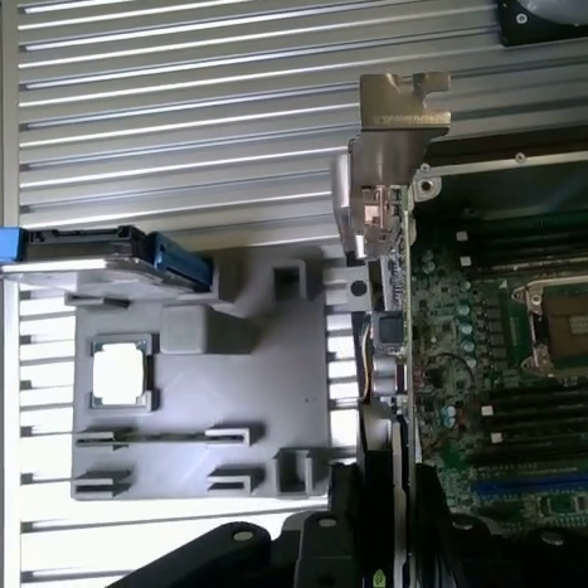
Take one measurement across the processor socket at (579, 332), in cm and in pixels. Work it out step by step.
Physical span ≈ 7.5 cm
Edges: (574, 277), (584, 373)
Span in the image = √((584 − 574)² + (373 − 277)²) = 97 px
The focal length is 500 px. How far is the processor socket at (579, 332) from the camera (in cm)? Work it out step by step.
Depth = focal length × physical span ÷ span in the image = 500 × 7.5 ÷ 97 = 38.7 cm
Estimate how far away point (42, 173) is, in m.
0.462
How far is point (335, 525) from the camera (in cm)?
10.3
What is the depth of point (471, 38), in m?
0.450
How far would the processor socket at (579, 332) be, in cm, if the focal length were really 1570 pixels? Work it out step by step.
Depth = focal length × physical span ÷ span in the image = 1570 × 7.5 ÷ 97 = 121.4 cm
